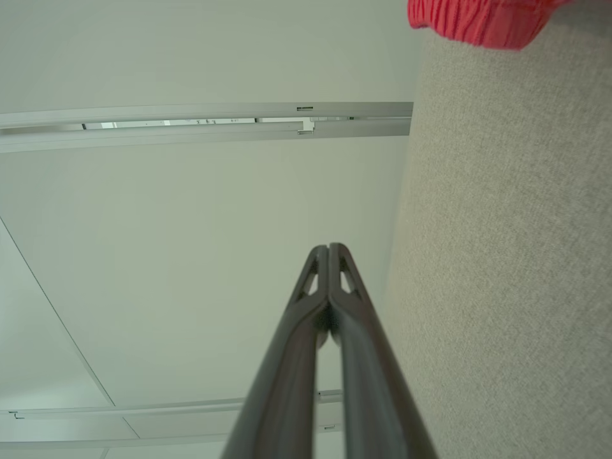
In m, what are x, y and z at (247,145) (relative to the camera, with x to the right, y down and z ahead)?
(-0.115, -0.165, 0.618)

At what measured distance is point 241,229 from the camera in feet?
2.34

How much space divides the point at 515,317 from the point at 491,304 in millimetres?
22

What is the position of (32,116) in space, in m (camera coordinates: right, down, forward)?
(-0.522, -0.217, 0.591)

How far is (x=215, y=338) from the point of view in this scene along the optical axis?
2.930ft

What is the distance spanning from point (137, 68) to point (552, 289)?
66.5 cm

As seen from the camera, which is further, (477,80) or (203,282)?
(203,282)

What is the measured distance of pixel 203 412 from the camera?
3.497 ft

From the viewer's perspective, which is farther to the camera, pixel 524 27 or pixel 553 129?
pixel 553 129

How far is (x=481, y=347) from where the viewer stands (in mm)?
214

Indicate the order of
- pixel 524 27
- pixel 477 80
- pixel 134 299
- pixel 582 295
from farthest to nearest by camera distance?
pixel 134 299
pixel 477 80
pixel 582 295
pixel 524 27

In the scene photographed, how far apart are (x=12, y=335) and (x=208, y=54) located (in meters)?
0.97

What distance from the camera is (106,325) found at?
34.11 inches

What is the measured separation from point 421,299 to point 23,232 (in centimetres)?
86.8

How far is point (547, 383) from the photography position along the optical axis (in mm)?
157

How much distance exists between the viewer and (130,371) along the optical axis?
38.04 inches

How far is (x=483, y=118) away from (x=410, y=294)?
0.22 m

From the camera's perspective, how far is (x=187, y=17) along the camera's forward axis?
513mm

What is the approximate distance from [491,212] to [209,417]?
1196 mm

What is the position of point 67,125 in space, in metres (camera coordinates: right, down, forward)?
(-0.459, -0.201, 0.601)

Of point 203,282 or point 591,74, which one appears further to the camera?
point 203,282

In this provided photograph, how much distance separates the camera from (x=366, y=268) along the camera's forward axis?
782 millimetres

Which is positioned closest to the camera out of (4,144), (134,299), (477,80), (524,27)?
(524,27)
